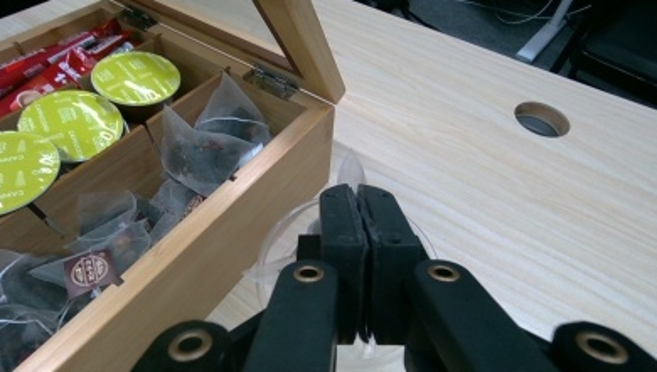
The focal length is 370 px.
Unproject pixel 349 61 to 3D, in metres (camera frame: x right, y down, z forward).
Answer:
(0.022, -0.132, 0.391)

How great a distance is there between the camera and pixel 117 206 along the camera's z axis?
8.15 inches

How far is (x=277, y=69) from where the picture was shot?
0.753 ft

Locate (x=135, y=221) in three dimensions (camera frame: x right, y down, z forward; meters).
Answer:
(-0.111, 0.020, 0.207)

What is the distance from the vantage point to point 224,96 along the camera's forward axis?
8.92 inches

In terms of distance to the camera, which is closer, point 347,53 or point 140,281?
point 140,281

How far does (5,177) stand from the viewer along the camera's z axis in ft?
0.57

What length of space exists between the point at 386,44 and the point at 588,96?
0.21 metres

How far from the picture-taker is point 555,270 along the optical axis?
25.0cm

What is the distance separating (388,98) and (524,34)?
1.70 m

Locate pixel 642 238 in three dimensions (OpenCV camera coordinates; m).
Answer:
(0.230, 0.038, 0.271)

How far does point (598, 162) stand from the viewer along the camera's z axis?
1.043 ft

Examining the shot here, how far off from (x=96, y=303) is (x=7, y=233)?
69 millimetres

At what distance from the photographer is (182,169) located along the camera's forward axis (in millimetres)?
204

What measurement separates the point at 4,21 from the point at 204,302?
0.43 metres

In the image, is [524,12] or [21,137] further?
[524,12]

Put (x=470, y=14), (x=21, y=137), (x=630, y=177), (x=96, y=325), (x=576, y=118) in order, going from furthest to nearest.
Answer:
(x=470, y=14), (x=576, y=118), (x=630, y=177), (x=21, y=137), (x=96, y=325)

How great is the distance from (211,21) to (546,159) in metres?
0.29

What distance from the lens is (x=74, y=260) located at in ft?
0.54

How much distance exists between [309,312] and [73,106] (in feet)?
0.76

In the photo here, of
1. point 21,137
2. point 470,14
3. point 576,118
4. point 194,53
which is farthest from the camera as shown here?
point 470,14

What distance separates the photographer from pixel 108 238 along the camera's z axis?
0.18 meters
